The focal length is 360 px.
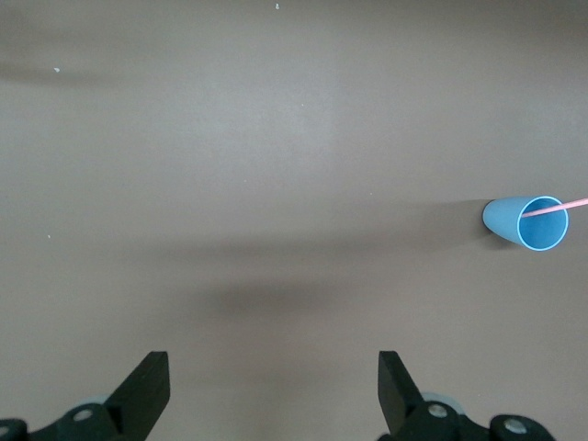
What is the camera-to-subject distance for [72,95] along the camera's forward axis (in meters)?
0.51

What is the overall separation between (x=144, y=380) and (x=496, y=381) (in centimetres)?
71.7

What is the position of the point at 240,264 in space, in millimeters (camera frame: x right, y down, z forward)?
(-92, 64, 578)

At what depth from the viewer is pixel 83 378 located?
1.938ft

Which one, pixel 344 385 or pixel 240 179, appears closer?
pixel 240 179

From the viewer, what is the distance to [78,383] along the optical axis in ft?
1.94

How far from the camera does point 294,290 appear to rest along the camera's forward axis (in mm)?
593

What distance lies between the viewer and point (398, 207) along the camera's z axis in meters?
0.58

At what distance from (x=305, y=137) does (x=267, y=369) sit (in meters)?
0.40

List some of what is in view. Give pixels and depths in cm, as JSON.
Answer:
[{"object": "cup", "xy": [533, 222], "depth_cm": 56.0}, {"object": "chopstick", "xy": [557, 207], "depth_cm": 50.5}]

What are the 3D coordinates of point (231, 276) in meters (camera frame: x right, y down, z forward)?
(-0.107, 0.084, 0.580)

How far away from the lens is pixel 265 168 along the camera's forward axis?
0.56 metres

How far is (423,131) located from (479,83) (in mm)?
116

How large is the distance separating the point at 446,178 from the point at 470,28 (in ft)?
0.76

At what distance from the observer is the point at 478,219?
23.57 inches

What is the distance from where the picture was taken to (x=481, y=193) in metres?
0.59

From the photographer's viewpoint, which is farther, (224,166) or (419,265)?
(419,265)

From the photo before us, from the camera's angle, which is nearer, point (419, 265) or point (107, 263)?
point (107, 263)
